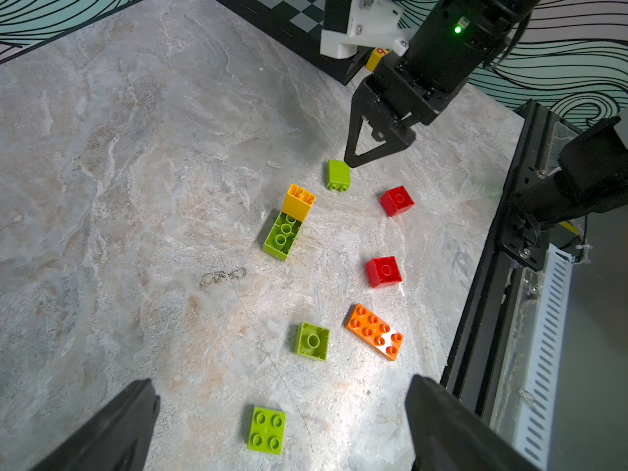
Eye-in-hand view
[request] How far do I shift left or right to line up with the yellow brick at column 299, row 200?
[reply] Roughly 22mm right.
[request] Compute the up-down displacement of the studs-up green brick at column 267, row 422 from the gripper's pointing axis in the end effector's frame.
[reply] 178mm down relative to the gripper axis.
[request] The studs-up green brick at column 267, row 422, left or right of the fingertips, and how much?
[reply] 12mm left, more or less.
[request] Sideways adjustment for the lime green brick at column 338, row 170?
[reply] Something like 86mm right.
